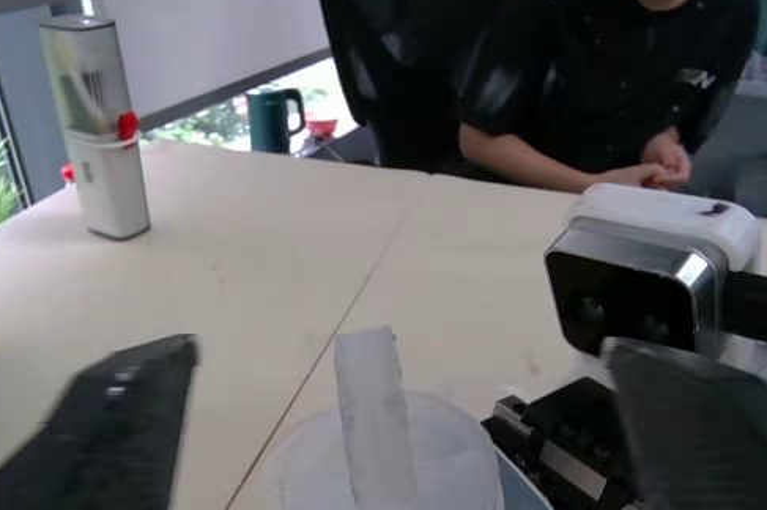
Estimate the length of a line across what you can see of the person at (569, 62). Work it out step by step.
True size ~ 43.4 cm
Opposite edges: (466, 62), (745, 62)
Apparent size = 745 - 466 = 279 px
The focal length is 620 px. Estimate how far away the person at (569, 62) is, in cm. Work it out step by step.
Depth = focal length * true size / apparent size = 620 * 43.4 / 279 = 96.4 cm
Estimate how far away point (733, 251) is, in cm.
14.1
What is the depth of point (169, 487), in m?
0.087
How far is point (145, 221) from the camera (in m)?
0.587
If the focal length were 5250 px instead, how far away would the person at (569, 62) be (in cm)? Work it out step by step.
Depth = focal length * true size / apparent size = 5250 * 43.4 / 279 = 816.7 cm
